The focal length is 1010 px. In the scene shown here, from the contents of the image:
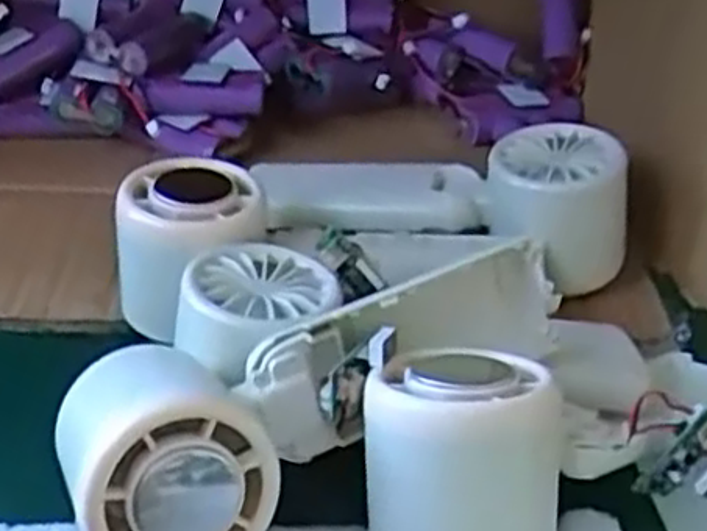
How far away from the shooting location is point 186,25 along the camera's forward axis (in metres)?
0.544

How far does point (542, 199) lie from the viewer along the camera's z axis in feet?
1.327

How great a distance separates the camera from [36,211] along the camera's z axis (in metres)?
0.457

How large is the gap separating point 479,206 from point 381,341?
141 mm

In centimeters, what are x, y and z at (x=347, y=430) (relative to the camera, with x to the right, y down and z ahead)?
(-0.2, 5.3, 32.5)

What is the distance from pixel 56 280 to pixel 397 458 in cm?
18.8

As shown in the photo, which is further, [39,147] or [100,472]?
[39,147]

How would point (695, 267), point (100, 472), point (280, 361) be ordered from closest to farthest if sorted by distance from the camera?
point (100, 472) < point (280, 361) < point (695, 267)

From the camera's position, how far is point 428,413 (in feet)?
0.902

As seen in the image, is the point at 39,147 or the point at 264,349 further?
the point at 39,147

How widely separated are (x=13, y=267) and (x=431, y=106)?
0.254 metres

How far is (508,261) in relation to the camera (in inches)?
13.00

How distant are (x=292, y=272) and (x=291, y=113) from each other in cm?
21.4

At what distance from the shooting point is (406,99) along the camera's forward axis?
56.4cm

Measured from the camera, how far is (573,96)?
56.4cm

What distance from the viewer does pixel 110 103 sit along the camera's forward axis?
48.2 centimetres

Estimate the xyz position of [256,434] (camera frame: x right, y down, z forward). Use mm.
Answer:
(-27, 47, 281)

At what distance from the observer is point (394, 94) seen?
21.94 inches

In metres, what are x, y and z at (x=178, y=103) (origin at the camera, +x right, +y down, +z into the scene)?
(-0.088, -0.081, 0.500)

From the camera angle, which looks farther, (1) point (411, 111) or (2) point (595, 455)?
(1) point (411, 111)

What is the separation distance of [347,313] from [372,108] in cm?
26.3

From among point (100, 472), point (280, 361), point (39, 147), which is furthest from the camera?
point (39, 147)
